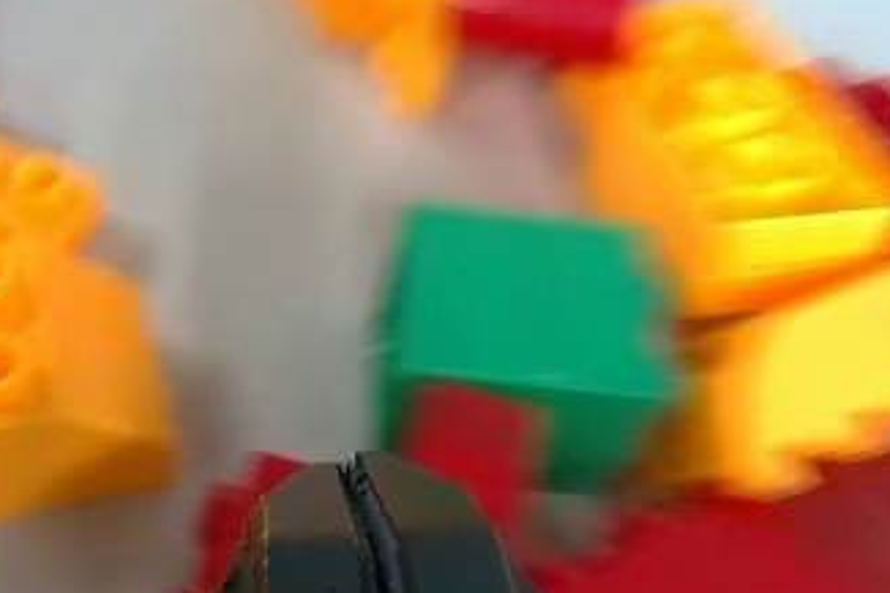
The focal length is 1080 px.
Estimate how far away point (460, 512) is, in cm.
7.9
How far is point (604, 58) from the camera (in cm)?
18.0
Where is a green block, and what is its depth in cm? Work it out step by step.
Location: (536, 310)
Opposite edges: (380, 334), (676, 367)
Size in pixels = √((676 - 380)² + (367 - 334)²) = 298 px
Physical size ≈ 3.9 cm
Distance = focal length · physical size / size in pixels = 1080 · 3.9 / 298 = 14.1 cm
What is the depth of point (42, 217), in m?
0.16
